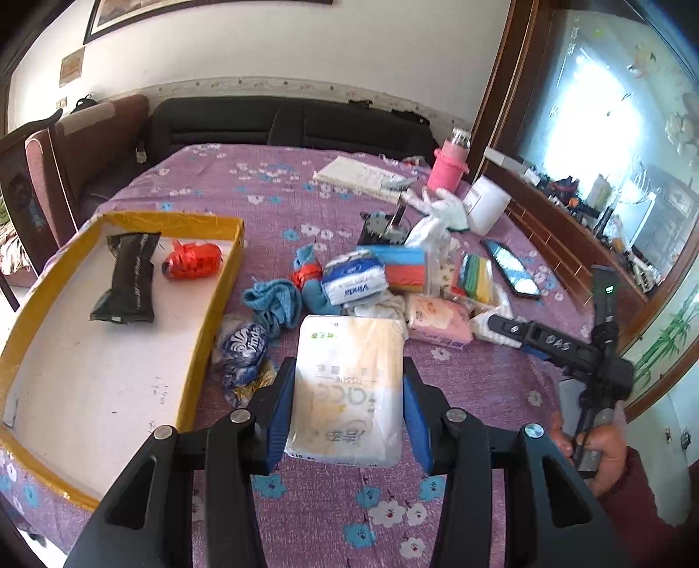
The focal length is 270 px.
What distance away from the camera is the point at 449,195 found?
1.653ft

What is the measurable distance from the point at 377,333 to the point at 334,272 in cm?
13.9

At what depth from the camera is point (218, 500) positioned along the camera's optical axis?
43mm

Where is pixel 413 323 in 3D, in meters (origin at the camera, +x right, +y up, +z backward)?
(0.064, -0.030, -0.260)

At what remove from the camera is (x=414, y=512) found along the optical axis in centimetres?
14.6

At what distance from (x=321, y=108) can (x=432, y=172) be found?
108.0cm

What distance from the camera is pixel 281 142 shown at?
1284mm

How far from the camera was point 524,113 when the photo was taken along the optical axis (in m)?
1.061

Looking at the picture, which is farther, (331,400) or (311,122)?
(311,122)

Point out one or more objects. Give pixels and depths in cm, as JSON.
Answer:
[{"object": "black packet", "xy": [127, 277], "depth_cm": 19.8}, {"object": "yellow tray", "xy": [220, 279], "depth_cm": 21.7}, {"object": "tissue pack", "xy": [347, 388], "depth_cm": 10.3}]

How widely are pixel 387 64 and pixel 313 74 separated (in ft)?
1.597

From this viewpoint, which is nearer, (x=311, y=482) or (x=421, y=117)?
(x=311, y=482)

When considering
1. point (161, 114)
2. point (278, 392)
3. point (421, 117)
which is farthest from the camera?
point (421, 117)

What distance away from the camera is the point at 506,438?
0.067 metres

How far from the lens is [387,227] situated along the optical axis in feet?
1.058

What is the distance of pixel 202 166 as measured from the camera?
1.639 ft

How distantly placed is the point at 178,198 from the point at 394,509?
0.509 metres

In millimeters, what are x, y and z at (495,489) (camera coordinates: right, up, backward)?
(129, -171, -162)
